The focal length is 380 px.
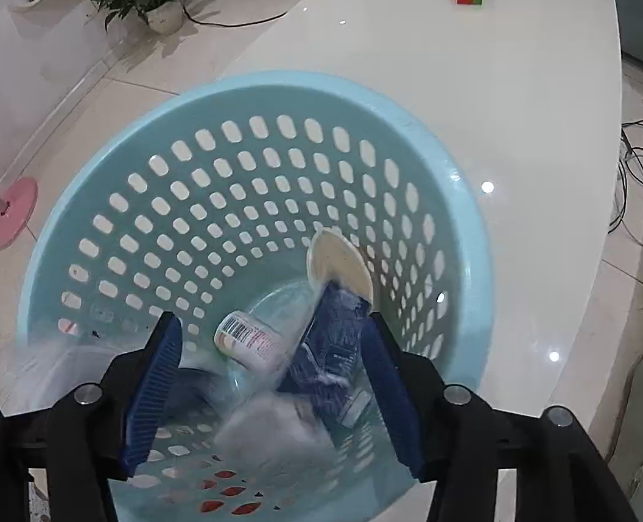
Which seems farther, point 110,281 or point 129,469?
point 110,281

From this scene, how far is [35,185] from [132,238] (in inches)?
58.88

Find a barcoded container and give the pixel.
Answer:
(248, 341)

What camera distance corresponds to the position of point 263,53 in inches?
23.85

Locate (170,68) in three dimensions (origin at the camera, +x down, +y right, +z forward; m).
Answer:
(-0.812, -0.622, 1.340)

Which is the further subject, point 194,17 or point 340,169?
point 194,17

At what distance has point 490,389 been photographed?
1.060 feet

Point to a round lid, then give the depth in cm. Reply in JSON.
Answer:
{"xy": [340, 265], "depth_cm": 30.9}

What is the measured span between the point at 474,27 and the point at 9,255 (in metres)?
1.701

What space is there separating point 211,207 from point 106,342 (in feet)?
0.442

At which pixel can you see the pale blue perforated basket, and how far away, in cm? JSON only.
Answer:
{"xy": [130, 177], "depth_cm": 23.5}

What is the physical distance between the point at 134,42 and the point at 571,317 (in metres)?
2.059

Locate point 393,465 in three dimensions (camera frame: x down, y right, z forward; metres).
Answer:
(0.074, 0.028, 0.120)

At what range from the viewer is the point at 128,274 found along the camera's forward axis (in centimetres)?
25.7

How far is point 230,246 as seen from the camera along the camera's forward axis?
327 mm

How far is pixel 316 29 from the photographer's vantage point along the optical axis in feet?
1.984

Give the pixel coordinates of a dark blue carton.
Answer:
(330, 341)

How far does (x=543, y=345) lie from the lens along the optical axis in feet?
1.077

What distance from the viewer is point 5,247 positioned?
115.6cm

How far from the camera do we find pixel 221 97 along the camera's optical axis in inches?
8.44

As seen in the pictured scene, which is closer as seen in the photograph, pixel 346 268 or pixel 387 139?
pixel 387 139
